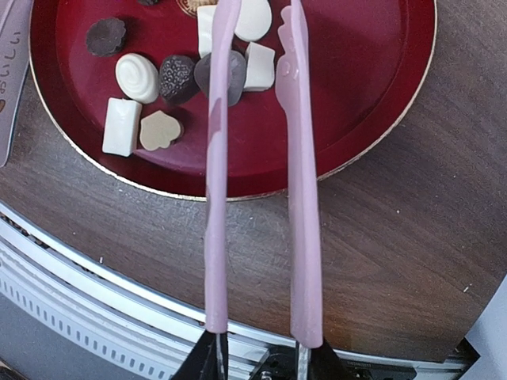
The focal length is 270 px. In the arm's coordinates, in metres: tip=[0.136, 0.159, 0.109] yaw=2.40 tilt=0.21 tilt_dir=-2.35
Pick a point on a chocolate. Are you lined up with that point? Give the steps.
Chocolate: at (106, 33)
Where the gripper would land: (259, 234)
Gap right in the picture ~ -0.098 m
Gap up in the picture ~ 0.147 m
Picture right, in the arm's axes = (cos(yaw), sin(yaw)) = (cos(2.40), sin(2.40)) = (-0.737, 0.675)
Picture up, in the arm's axes = (-sin(yaw), cos(yaw)) = (-0.675, -0.737)
Move = gap right * picture right + gap up * picture up = -0.098 * (-0.737, 0.675) + 0.147 * (-0.675, -0.737) = (-0.027, -0.174) m
New position = tip + move = (0.136, 0.159) + (-0.027, -0.174) = (0.109, -0.015) m
Distance to move = sqrt((-0.027)**2 + (-0.174)**2) = 0.176 m
Lined up (within 0.02 m)? 0.176 >= 0.02, so no
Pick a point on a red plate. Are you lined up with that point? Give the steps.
Red plate: at (372, 45)
Where the gripper would land: (259, 234)
Gap right in the picture ~ 0.085 m
Gap up in the picture ~ 0.137 m
Picture right, in the arm's axes = (cos(yaw), sin(yaw)) = (cos(2.40), sin(2.40)) = (-0.737, 0.675)
Picture up, in the arm's axes = (-sin(yaw), cos(yaw)) = (-0.675, -0.737)
Move = gap right * picture right + gap up * picture up = 0.085 * (-0.737, 0.675) + 0.137 * (-0.675, -0.737) = (-0.155, -0.044) m
New position = tip + move = (0.136, 0.159) + (-0.155, -0.044) = (-0.019, 0.115) m
Distance to move = sqrt((-0.155)**2 + (-0.044)**2) = 0.161 m
Lined up (within 0.02 m)? 0.161 >= 0.02, so no
